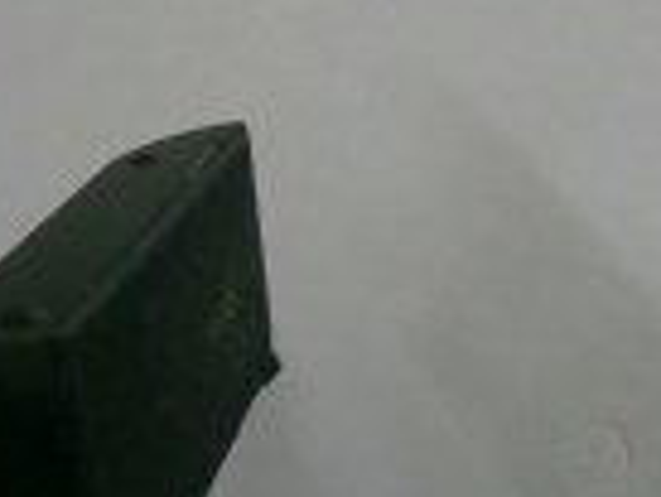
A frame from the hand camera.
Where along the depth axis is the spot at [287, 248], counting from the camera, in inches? 5.5 in
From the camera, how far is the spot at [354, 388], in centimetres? 12.8 cm
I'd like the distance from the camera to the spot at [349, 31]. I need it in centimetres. 15.0 cm
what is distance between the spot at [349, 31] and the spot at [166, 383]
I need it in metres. 0.078 m
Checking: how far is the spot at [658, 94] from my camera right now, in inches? 5.1 in
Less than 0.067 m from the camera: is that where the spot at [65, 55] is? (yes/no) No
